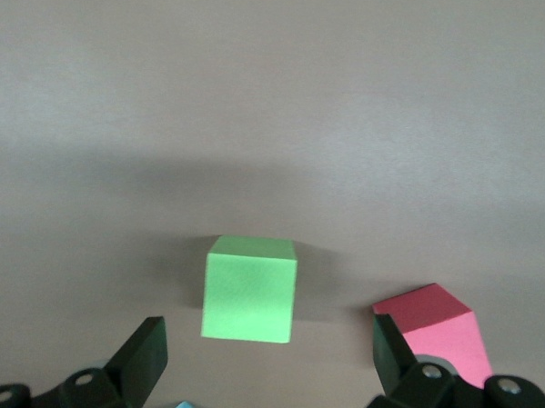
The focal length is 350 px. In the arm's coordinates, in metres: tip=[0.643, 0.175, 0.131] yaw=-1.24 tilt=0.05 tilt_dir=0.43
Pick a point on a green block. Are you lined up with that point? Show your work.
Green block: pixel (249, 285)
Spot straight below the gripper: (276, 271)
Error right in the image ≈ -0.018 m
Error up in the image ≈ -0.010 m
Image right, in the arm's axes = (cos(yaw), sin(yaw)) = (cos(-1.24), sin(-1.24)) = (0.325, -0.946)
Image up, in the arm's axes = (-sin(yaw), cos(yaw)) = (0.946, 0.325)
Move = error right × image right + error up × image up = -0.018 × (0.325, -0.946) + (-0.010) × (0.946, 0.325) = (-0.015, 0.014) m
Target = tip + move = (0.643, 0.175) + (-0.015, 0.014) = (0.628, 0.189) m
Distance to move = √((-0.015)² + 0.014²) = 0.021 m
Lined up (within 0.02 m)? 0.021 ≥ 0.02, so no
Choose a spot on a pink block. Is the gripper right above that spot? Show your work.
Pink block: pixel (438, 325)
Spot straight below the gripper: (276, 271)
Error right in the image ≈ 0.113 m
Error up in the image ≈ -0.041 m
Image right, in the arm's axes = (cos(yaw), sin(yaw)) = (cos(-1.24), sin(-1.24)) = (0.325, -0.946)
Image up, in the arm's axes = (-sin(yaw), cos(yaw)) = (0.946, 0.325)
Move = error right × image right + error up × image up = 0.113 × (0.325, -0.946) + (-0.041) × (0.946, 0.325) = (-0.002, -0.120) m
Target = tip + move = (0.643, 0.175) + (-0.002, -0.120) = (0.641, 0.055) m
Distance to move = √((-0.002)² + (-0.120)²) = 0.120 m
Lined up (within 0.02 m)? 0.120 ≥ 0.02, so no
